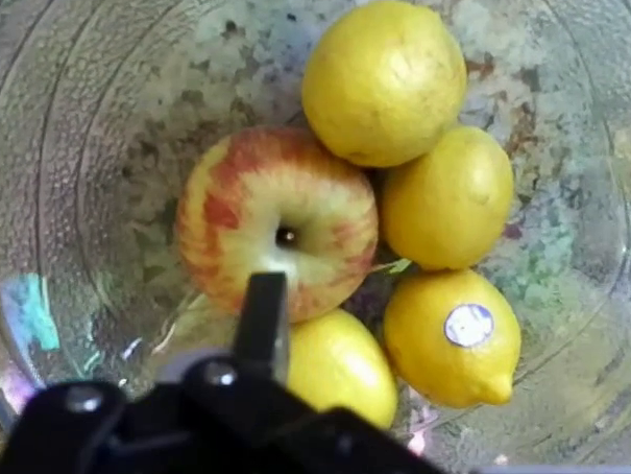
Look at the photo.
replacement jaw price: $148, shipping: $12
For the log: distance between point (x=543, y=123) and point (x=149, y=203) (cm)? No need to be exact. 19 cm
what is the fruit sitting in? It's in a clear, textured glass or plastic bowl.
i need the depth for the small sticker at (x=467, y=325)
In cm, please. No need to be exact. 32 cm
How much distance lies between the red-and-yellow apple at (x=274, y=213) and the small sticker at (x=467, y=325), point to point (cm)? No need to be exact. 9 cm
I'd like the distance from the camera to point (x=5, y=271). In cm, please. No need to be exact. 30 cm
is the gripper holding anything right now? doesn't look like it's holding anything
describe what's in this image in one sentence A black gripper reaches over a clear bowl holding a red-and-yellow apple and four yellow lemons, one with a white and purple sticker.
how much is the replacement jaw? $148
